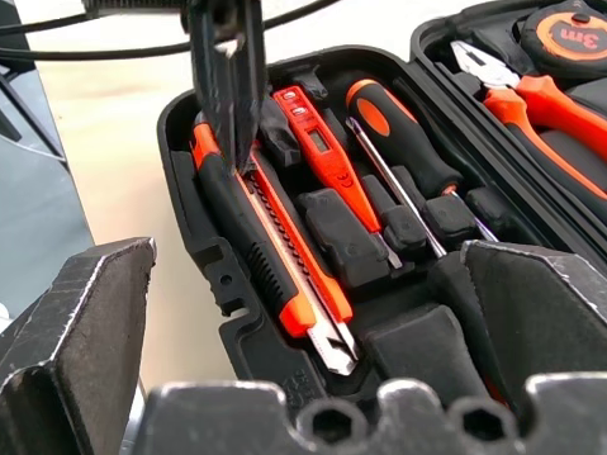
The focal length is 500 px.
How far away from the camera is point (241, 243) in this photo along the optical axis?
0.209 metres

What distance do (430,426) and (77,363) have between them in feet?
0.141

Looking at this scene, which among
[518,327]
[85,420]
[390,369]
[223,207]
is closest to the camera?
[85,420]

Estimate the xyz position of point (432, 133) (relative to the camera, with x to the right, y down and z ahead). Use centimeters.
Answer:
(6.4, -4.7, 25.5)

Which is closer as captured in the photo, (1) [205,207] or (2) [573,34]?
(1) [205,207]

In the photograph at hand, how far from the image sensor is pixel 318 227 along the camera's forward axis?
0.217 meters

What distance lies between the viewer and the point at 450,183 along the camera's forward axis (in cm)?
23.4

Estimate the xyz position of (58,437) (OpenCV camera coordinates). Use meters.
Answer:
(-0.031, 0.026, 0.061)

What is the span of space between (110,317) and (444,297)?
15.4 centimetres

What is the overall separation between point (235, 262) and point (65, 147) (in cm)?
15.3

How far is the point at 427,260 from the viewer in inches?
8.54

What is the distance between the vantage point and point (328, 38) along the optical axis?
0.345m

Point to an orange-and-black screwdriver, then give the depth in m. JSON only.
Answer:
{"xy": [392, 141], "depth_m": 0.250}

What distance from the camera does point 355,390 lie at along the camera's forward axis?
18.1 cm

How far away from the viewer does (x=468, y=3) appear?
1.213 feet

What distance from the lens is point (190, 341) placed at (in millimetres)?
214

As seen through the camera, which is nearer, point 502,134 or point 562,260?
point 562,260

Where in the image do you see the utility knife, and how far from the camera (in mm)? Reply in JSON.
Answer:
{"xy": [283, 242], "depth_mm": 214}

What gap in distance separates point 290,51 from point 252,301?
0.206 m

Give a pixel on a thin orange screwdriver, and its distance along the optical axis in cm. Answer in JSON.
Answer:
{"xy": [314, 146], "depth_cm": 25.1}
